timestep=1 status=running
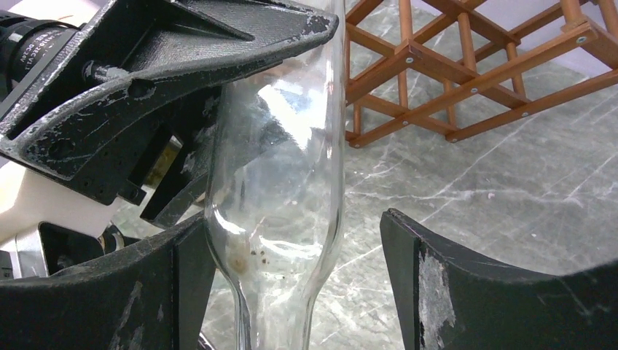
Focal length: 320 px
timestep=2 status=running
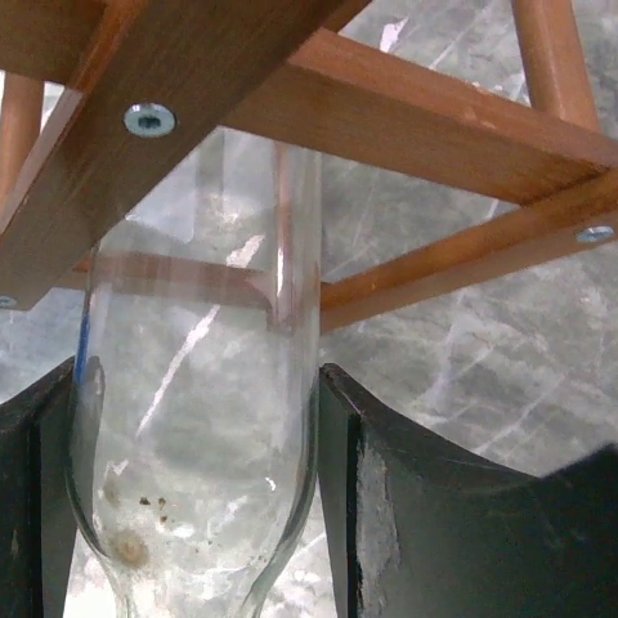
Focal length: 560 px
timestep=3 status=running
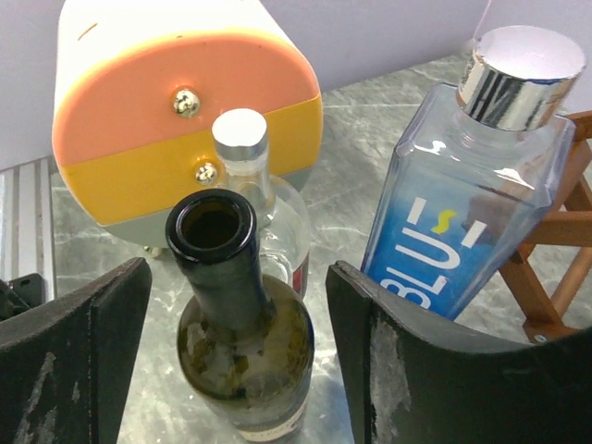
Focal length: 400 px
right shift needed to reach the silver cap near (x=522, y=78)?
yes
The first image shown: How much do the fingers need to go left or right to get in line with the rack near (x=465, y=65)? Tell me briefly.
188 mm to the right.
